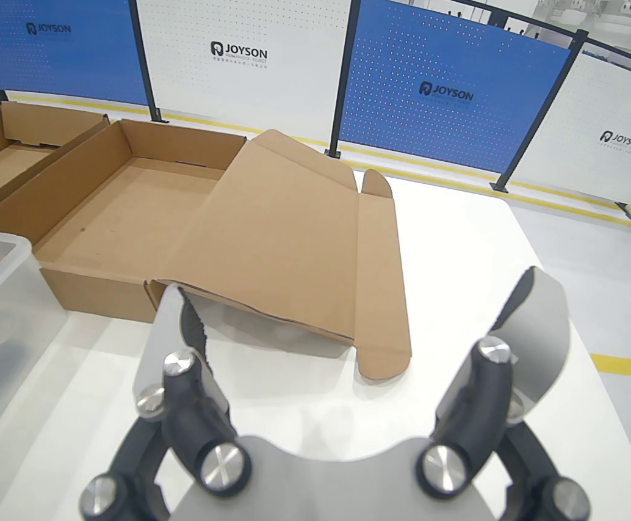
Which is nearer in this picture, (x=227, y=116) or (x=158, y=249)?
(x=158, y=249)

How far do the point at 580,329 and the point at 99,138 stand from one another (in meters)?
1.864

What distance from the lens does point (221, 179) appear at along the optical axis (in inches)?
15.36

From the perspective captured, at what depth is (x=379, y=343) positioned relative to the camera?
0.309 metres

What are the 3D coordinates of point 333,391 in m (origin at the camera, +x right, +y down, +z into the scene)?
(0.018, 0.125, 0.274)

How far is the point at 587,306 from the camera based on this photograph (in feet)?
4.509

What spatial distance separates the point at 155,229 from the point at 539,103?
2566 mm

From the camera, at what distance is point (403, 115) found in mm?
2168

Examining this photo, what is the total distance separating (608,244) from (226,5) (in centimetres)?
306.7

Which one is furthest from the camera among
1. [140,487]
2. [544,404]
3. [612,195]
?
[612,195]

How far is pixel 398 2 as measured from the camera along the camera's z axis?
68.44 inches

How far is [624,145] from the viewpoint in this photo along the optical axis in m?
1.916

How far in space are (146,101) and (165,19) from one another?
0.638 m

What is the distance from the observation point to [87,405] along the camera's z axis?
0.815 ft

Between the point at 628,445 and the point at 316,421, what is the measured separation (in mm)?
324

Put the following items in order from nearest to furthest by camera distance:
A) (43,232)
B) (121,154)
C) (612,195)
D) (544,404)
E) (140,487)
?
1. (140,487)
2. (544,404)
3. (43,232)
4. (121,154)
5. (612,195)

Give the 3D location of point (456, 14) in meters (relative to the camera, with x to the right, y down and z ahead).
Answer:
(0.899, -1.585, 1.769)

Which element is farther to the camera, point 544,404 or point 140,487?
point 544,404

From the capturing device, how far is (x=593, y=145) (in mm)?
1978

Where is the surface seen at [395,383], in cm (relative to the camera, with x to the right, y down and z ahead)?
(8.1, 12.3, 28.4)

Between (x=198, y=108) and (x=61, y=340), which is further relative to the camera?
(x=198, y=108)

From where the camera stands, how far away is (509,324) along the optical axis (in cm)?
7.9

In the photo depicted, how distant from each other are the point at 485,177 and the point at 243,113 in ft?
6.808
